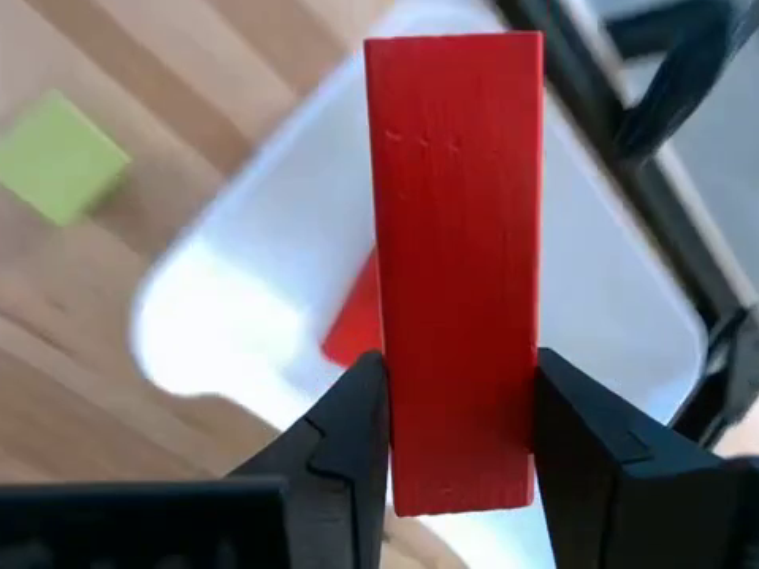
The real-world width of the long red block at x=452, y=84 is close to 26 mm.
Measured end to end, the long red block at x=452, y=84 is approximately 84 mm.
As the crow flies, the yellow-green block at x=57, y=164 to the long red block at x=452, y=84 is 143 mm.
